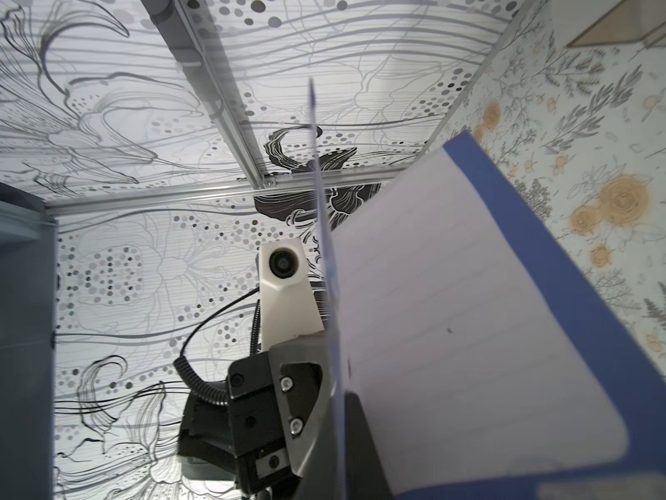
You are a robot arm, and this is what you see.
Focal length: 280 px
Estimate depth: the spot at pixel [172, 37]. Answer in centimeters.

The spot at pixel [172, 37] sits about 31.2 centimeters away.

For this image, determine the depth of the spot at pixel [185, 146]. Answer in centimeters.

Looks like 58.2 centimeters.

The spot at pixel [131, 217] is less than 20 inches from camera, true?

No

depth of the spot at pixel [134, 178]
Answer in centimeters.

It's about 67.6 centimeters away.

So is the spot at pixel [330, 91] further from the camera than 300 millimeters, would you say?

Yes

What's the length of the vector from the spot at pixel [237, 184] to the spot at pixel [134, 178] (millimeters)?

That's roughly 229 millimeters.

